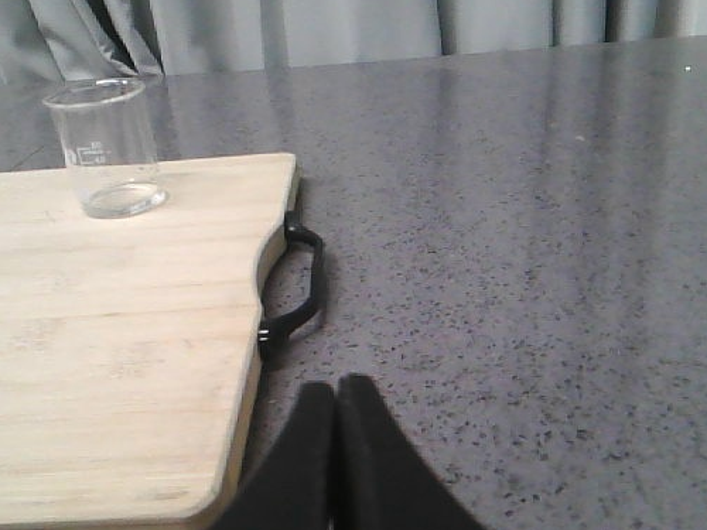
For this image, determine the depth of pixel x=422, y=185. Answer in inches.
16.1 in.

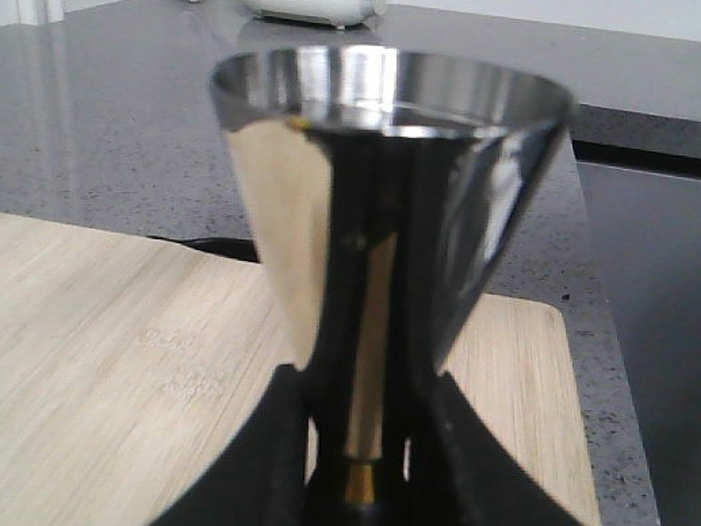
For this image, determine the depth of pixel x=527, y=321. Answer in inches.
11.0 in.

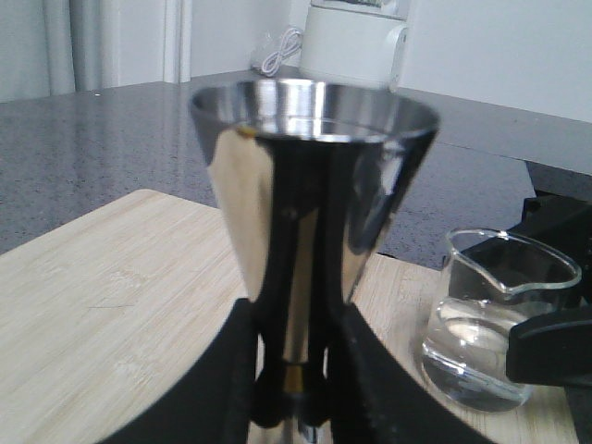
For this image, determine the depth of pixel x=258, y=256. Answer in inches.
3.4 in.

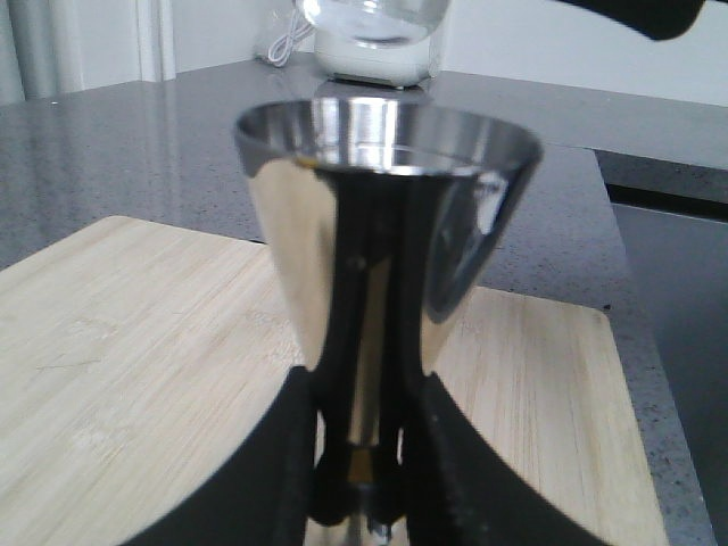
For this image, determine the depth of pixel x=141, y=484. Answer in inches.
6.4 in.

